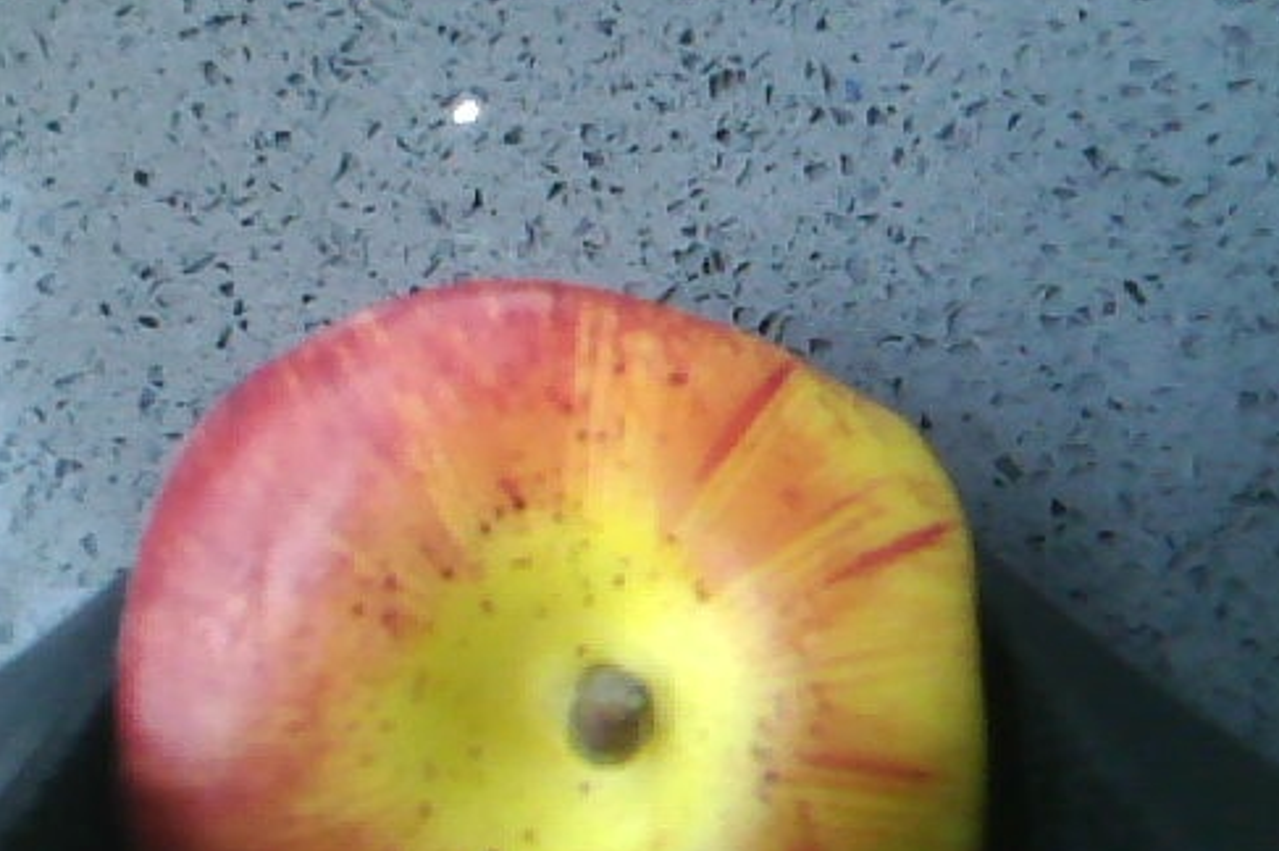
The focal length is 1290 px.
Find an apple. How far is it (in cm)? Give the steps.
Location: (531, 497)
Opposite edges: (124, 626), (975, 626)
Size in the image = 975 - 124 = 851 px
Actual size ≈ 5.7 cm
Depth = focal length * actual size / size in the image = 1290 * 5.7 / 851 = 8.6 cm
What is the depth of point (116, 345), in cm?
15.8
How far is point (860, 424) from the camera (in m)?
0.093
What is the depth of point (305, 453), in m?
0.088
